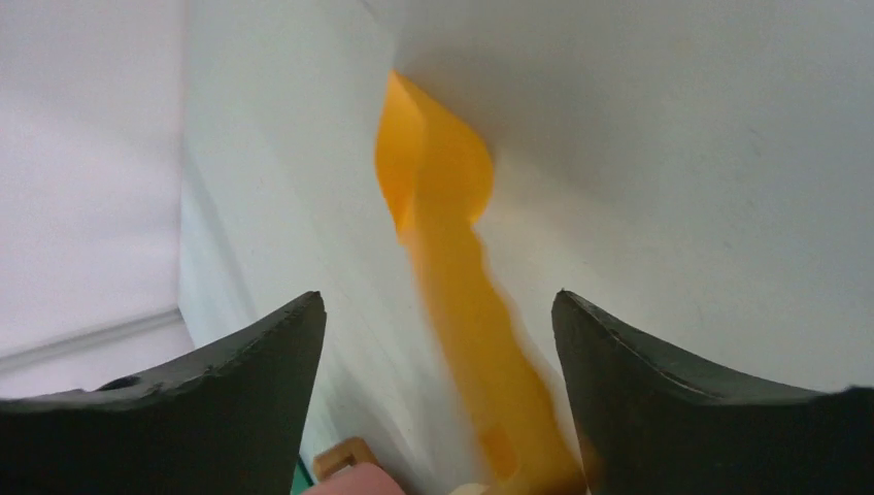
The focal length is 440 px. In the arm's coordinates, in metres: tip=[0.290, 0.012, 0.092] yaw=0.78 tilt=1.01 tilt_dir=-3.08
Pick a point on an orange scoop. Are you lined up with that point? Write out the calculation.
Orange scoop: at (432, 154)
Where the gripper would land, going straight down: (570, 256)
Gap right in the image ≈ -0.058 m
Gap up in the image ≈ 0.042 m
Image right, in the arm's axes = (cos(yaw), sin(yaw)) = (cos(0.78), sin(0.78)) = (0.711, 0.703)
Image up, in the arm's axes = (-sin(yaw), cos(yaw)) = (-0.703, 0.711)
Move = gap right × image right + gap up × image up = -0.058 × (0.711, 0.703) + 0.042 × (-0.703, 0.711) = (-0.071, -0.011) m
Goal = tip + move = (0.290, 0.012) + (-0.071, -0.011) = (0.219, 0.001) m
Distance to move = √((-0.071)² + (-0.011)²) = 0.072 m
Lined up (within 0.02 m)? 0.072 ≥ 0.02, so no
